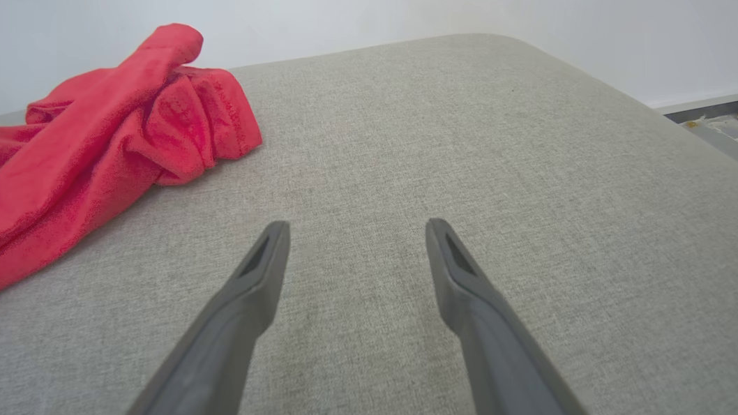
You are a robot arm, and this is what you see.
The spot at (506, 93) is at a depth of 28.0 cm.
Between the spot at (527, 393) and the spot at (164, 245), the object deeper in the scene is the spot at (164, 245).
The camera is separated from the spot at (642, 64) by 66.4 cm.
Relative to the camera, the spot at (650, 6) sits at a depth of 59.5 cm.
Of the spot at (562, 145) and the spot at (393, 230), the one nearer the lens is the spot at (393, 230).
